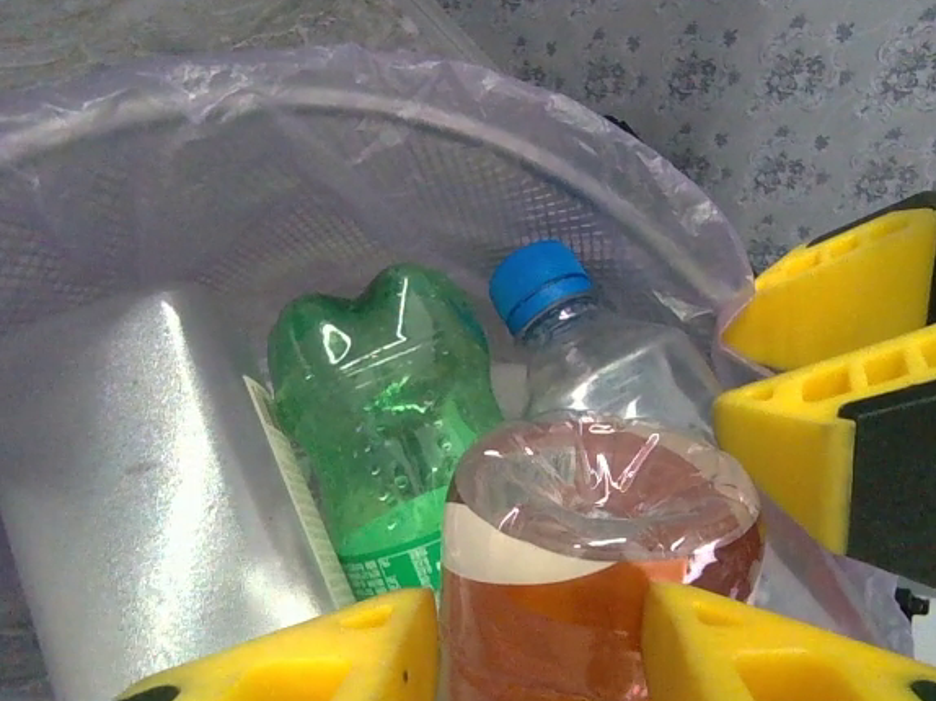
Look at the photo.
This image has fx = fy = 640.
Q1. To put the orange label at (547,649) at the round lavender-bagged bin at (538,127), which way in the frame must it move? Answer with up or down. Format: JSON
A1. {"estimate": "up"}

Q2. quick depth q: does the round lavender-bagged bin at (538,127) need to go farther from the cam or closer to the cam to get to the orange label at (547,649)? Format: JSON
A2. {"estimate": "closer"}

